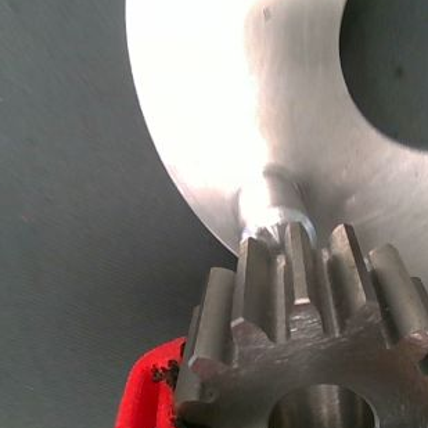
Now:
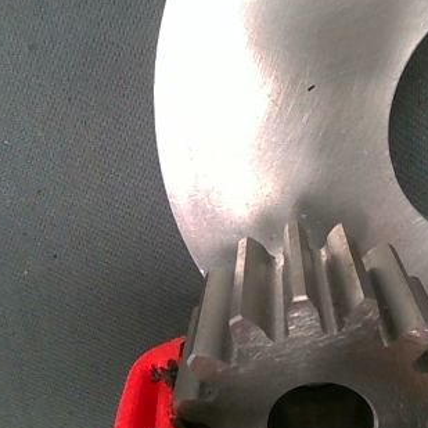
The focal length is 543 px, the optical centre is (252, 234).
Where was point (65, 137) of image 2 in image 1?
[50, 88]
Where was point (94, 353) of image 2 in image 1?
[91, 290]
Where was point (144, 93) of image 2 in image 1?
[117, 42]
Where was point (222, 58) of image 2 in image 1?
[182, 4]
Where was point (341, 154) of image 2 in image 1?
[295, 85]
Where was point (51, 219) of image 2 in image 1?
[43, 165]
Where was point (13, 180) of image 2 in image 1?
[6, 131]
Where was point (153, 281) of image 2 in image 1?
[138, 218]
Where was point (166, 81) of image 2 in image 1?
[135, 27]
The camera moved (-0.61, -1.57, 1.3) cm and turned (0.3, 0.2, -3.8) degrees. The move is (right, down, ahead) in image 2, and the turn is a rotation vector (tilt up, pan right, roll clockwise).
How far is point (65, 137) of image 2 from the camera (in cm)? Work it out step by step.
Same point in image 1: (50, 88)
Lens distortion: small
With the camera's turn undone = (50, 88) rotated by (-0.3, -0.2, 3.8) degrees = (58, 78)
Shift in y = 78 - 137 = -59 px
Pixels from centre = 78 - 234 = -156 px
Depth = (focal length × move down - pixels from centre × move ahead) / shift = (543 × (-1.57) - (-156) × 1.3) / (-59) = (-852.51 - (-202.8)) / (-59) = -649.71 / (-59) = 11.0 cm
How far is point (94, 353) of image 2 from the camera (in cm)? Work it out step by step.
Same point in image 1: (91, 290)
Lens distortion: small
With the camera's turn undone = (91, 290) rotated by (-0.3, -0.2, 3.8) degrees = (85, 282)
Shift in y = 282 - 353 = -71 px
Pixels from centre = 282 - 234 = 48 px
Depth = (focal length × move down - pixels from centre × move ahead) / shift = (543 × (-1.57) - 48 × 1.3) / (-71) = (-852.51 - 62.4) / (-71) = -914.91 / (-71) = 12.9 cm
